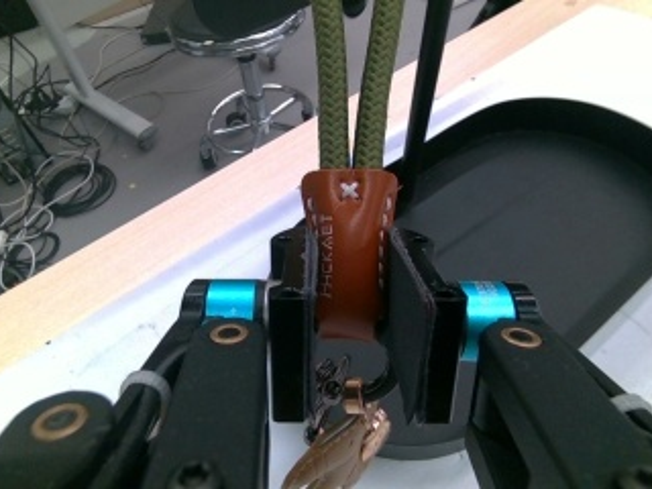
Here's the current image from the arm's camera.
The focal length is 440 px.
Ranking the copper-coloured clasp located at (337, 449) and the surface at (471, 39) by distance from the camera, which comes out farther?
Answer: The surface at (471, 39).
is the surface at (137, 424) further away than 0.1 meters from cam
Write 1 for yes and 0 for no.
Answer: 0
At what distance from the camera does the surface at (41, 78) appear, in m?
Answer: 1.67 meters.
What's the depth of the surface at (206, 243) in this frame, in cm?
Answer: 31 centimeters.
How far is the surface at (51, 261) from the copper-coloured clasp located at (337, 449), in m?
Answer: 1.30 meters.
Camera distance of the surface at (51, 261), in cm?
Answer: 116 centimeters.
